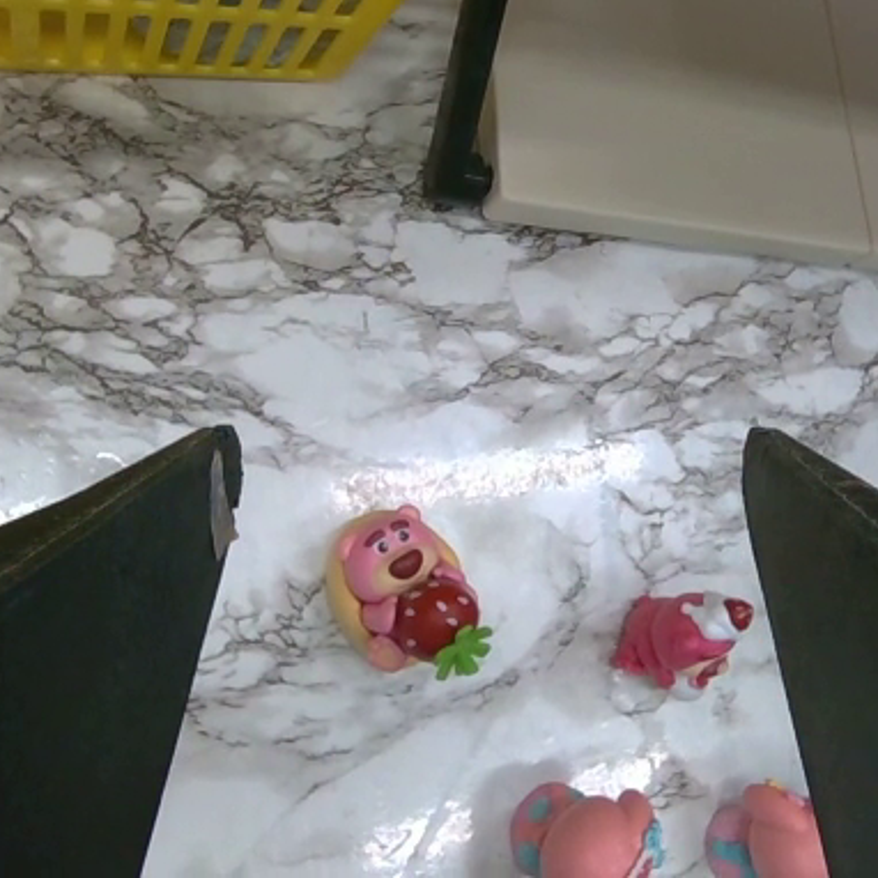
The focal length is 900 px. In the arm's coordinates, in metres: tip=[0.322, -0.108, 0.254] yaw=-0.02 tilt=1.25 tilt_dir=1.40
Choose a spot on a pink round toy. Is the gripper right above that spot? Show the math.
Pink round toy: at (568, 833)
Spot straight below the gripper: (255, 571)
Error right in the picture ~ 0.116 m
Error up in the picture ~ -0.095 m
Picture right, in the arm's axes = (cos(yaw), sin(yaw)) = (cos(-0.02), sin(-0.02)) = (1.000, -0.020)
Picture up, in the arm's axes = (-sin(yaw), cos(yaw)) = (0.020, 1.000)
Move = error right * picture right + error up * picture up = 0.116 * (1.000, -0.020) + (-0.095) * (0.020, 1.000) = (0.114, -0.097) m
Target = tip + move = (0.322, -0.108) + (0.114, -0.097) = (0.436, -0.205) m
Distance to move = sqrt(0.114**2 + (-0.097)**2) = 0.150 m
Lined up (within 0.02 m)? 0.150 >= 0.02, so no
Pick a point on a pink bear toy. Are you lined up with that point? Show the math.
Pink bear toy: at (674, 637)
Spot straight below the gripper: (255, 571)
Error right in the picture ~ 0.163 m
Error up in the picture ~ -0.025 m
Picture right, in the arm's axes = (cos(yaw), sin(yaw)) = (cos(-0.02), sin(-0.02)) = (1.000, -0.020)
Picture up, in the arm's axes = (-sin(yaw), cos(yaw)) = (0.020, 1.000)
Move = error right * picture right + error up * picture up = 0.163 * (1.000, -0.020) + (-0.025) * (0.020, 1.000) = (0.163, -0.028) m
Target = tip + move = (0.322, -0.108) + (0.163, -0.028) = (0.485, -0.136) m
Distance to move = sqrt(0.163**2 + (-0.028)**2) = 0.165 m
Lined up (within 0.02 m)? 0.165 >= 0.02, so no
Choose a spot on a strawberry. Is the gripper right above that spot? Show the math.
Strawberry: at (440, 630)
Spot straight below the gripper: (255, 571)
Error right in the picture ~ 0.058 m
Error up in the picture ~ -0.024 m
Picture right, in the arm's axes = (cos(yaw), sin(yaw)) = (cos(-0.02), sin(-0.02)) = (1.000, -0.020)
Picture up, in the arm's axes = (-sin(yaw), cos(yaw)) = (0.020, 1.000)
Move = error right * picture right + error up * picture up = 0.058 * (1.000, -0.020) + (-0.024) * (0.020, 1.000) = (0.058, -0.025) m
Target = tip + move = (0.322, -0.108) + (0.058, -0.025) = (0.380, -0.133) m
Distance to move = sqrt(0.058**2 + (-0.025)**2) = 0.063 m
Lined up (within 0.02 m)? 0.063 >= 0.02, so no
